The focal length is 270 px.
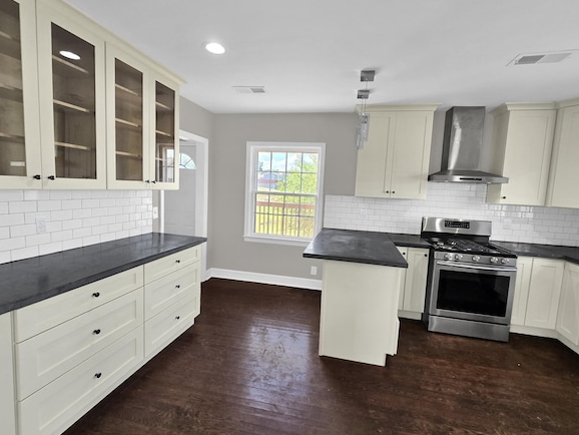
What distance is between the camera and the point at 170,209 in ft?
13.9

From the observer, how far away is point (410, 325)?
312cm

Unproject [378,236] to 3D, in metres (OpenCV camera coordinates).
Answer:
(1.12, 0.23, 3.38)

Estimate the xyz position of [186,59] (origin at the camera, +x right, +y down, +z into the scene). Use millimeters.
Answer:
(-843, -1307, 2244)

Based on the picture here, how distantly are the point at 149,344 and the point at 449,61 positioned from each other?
321 centimetres

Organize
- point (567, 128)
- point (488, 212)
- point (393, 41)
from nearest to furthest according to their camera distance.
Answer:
point (393, 41) < point (567, 128) < point (488, 212)

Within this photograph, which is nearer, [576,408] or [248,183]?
[576,408]

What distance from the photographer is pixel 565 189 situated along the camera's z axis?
2.82 m

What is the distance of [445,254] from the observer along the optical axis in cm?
284

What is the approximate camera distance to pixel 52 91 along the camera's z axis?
164cm

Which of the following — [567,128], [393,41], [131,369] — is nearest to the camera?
[393,41]

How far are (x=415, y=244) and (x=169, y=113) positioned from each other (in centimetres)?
293

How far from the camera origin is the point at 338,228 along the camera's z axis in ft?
12.6

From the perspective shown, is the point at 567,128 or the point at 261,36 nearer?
the point at 261,36

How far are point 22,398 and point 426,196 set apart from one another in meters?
3.84

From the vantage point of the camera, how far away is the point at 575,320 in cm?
256

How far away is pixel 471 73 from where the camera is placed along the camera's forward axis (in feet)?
7.21

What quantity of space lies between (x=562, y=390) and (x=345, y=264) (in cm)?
196

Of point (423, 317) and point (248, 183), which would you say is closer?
point (423, 317)

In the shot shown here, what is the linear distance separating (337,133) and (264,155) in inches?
43.7

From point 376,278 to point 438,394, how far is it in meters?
0.94

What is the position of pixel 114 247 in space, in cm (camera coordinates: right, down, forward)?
(-146, 24, 235)

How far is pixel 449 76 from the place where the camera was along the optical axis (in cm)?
228
